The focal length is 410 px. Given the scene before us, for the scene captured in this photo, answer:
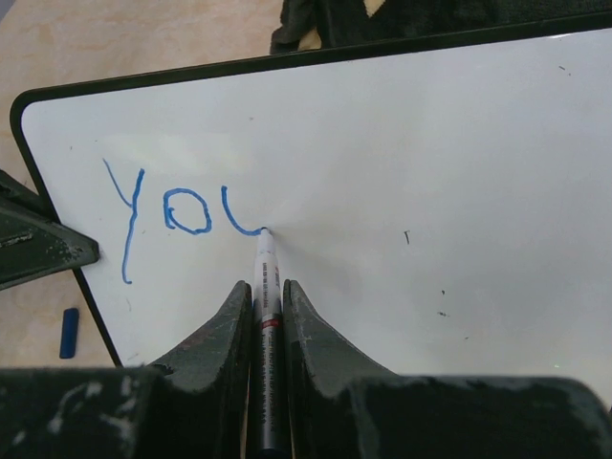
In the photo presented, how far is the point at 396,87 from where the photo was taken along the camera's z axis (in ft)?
0.556

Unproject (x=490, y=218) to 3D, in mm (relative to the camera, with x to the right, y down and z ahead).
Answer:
(83, -5, 192)

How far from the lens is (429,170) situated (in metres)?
0.184

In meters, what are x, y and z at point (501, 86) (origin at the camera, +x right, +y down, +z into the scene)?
(0.076, -0.056, 0.165)

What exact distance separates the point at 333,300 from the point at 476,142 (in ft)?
0.355

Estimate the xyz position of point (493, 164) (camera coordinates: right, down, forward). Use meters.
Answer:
(0.079, -0.027, 0.180)

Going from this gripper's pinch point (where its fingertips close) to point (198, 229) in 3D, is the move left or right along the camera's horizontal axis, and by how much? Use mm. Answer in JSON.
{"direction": "left", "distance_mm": 44}

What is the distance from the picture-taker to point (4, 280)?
0.221 m

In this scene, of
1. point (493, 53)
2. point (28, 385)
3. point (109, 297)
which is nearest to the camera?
point (28, 385)

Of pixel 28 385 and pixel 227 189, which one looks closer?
pixel 28 385

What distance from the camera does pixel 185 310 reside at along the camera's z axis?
0.800 ft

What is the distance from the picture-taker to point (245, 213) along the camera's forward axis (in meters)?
0.206

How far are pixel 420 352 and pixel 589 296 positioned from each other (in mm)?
89

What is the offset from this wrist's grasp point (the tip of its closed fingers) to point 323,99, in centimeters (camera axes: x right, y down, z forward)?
(2.0, -7.6, 2.7)

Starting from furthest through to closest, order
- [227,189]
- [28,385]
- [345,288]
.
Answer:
1. [345,288]
2. [227,189]
3. [28,385]

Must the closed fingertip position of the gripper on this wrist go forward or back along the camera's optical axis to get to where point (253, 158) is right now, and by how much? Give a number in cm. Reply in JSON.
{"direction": "forward", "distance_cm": 4.3}

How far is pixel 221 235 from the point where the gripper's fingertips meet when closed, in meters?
0.075

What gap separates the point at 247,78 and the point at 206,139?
3.4 centimetres

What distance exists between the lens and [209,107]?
0.182 meters

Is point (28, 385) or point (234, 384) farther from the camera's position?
point (234, 384)

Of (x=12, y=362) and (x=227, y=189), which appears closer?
(x=227, y=189)

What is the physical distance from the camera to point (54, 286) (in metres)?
0.368

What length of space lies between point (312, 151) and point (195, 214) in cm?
6.9

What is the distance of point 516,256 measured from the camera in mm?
199

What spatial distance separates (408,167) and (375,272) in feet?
0.195

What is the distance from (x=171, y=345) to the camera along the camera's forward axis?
10.32 inches

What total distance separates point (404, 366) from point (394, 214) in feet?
0.344
